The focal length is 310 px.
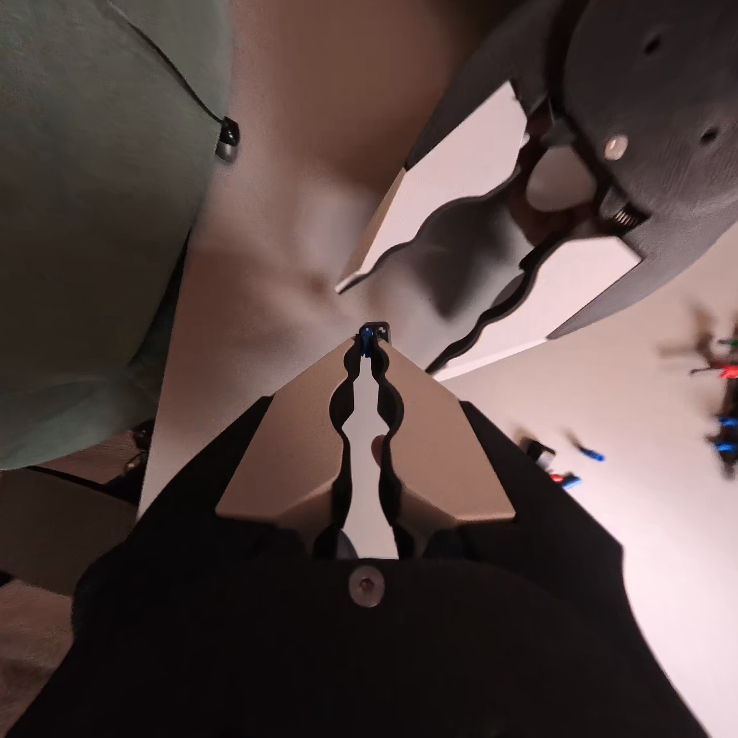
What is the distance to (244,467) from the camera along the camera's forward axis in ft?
0.240

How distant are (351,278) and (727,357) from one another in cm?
23.2

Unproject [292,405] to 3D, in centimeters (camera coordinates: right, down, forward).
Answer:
(-2.3, 1.1, 9.3)

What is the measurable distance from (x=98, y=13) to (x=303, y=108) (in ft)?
0.339

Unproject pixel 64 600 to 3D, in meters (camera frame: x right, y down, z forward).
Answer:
(-0.964, 0.733, 0.980)

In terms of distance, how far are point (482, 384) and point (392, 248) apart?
0.363 feet

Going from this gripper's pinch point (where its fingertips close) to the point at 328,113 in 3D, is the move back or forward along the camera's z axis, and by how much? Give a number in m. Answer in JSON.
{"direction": "forward", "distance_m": 0.043}

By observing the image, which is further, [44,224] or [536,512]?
[44,224]

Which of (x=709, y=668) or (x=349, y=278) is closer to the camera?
(x=349, y=278)

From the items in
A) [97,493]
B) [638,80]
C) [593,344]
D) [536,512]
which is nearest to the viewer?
[536,512]

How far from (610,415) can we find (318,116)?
10.52 inches

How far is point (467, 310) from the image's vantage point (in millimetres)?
199

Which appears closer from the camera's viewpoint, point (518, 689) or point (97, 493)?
point (518, 689)

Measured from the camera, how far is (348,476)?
0.075 meters

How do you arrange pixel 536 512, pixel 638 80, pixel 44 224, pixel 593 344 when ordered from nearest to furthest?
pixel 536 512 < pixel 638 80 < pixel 44 224 < pixel 593 344

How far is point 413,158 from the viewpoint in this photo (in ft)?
0.385

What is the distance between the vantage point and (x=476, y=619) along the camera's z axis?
0.151 ft

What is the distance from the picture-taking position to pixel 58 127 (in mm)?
116

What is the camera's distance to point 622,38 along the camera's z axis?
3.41 inches

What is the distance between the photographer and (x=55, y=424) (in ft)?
0.685

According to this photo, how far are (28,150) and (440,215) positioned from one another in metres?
0.189

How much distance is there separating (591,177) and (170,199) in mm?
191

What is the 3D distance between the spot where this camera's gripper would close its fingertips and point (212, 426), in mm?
127

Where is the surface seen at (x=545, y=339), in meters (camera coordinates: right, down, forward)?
(0.076, -0.013, 0.134)

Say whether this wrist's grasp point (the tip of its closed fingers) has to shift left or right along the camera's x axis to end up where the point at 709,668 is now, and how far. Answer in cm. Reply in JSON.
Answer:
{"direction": "right", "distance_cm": 22.6}

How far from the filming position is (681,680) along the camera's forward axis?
0.678ft

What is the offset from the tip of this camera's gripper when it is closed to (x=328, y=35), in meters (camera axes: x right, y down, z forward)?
(-0.026, -0.193, 0.040)
